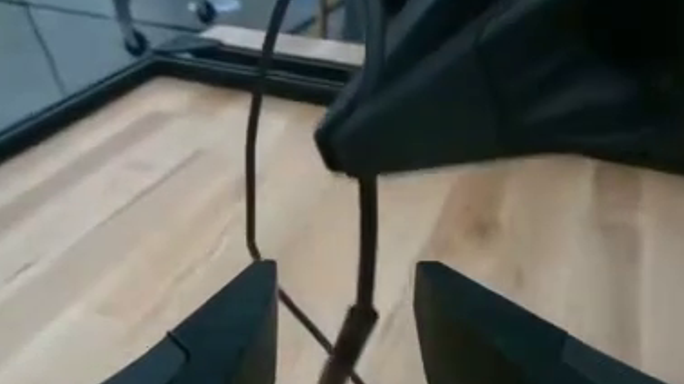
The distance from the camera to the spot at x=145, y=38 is 270.8 centimeters.
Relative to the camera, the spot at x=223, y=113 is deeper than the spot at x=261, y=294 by 48.3 centimeters.
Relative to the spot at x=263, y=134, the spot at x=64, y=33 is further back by 234.9 centimeters.
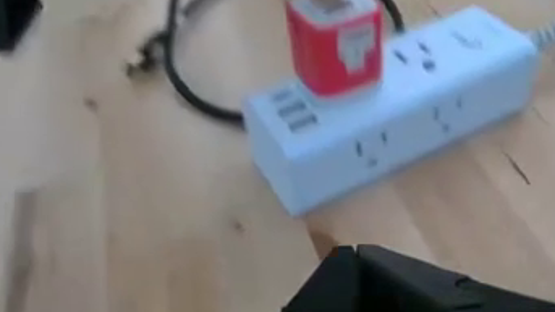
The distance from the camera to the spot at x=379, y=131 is 22.4 centimeters.
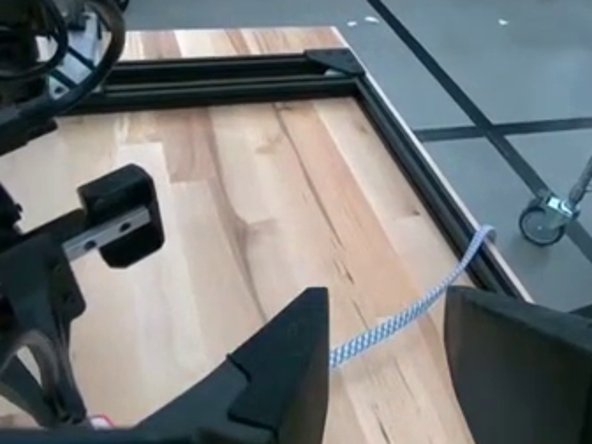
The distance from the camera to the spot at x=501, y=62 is 242.4 centimeters.
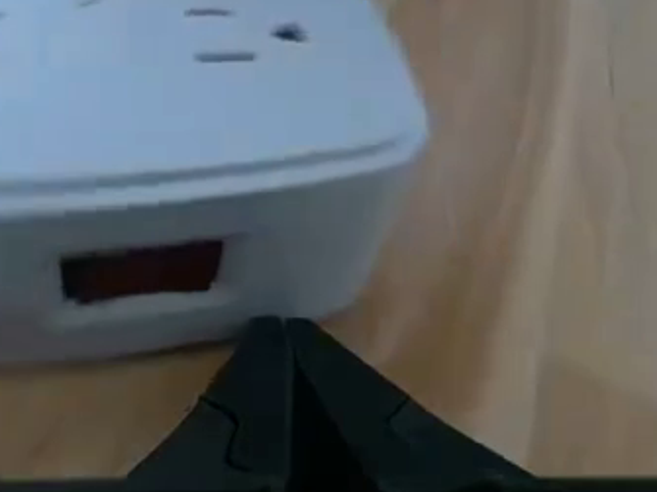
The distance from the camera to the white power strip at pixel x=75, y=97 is 7.9 centimeters.
